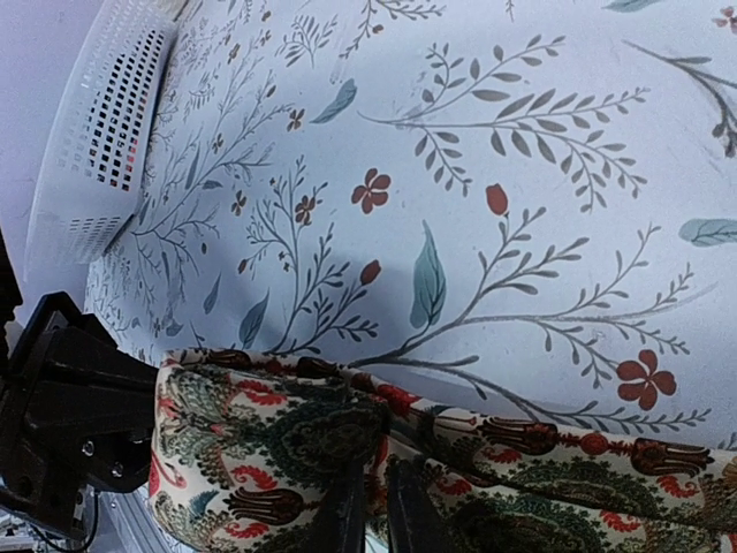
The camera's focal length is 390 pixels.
Operator: Estimate how far from the lens pixel column 346, row 343 is. Answer in millimeters. Just the number.
Robot: 136
Operator: Next, the distance between pixel column 359, row 332 and pixel column 346, row 343. Answer in millimeters. Just the number.
Robot: 7
Operator: What's the depth to pixel column 359, row 332 in millimeters? Just the number.
Robot: 132
Operator: Would pixel column 313, row 263 be farther from the viewpoint than pixel column 484, row 77? Yes or no?
Robot: Yes
Operator: Compute the depth of pixel column 468, row 312 in camera coordinates. Answer in millimeters. Just the number.
Robot: 108
Operator: Can you tell how far pixel column 438, row 220 is from the camera in millimeters? Just the number.
Robot: 118
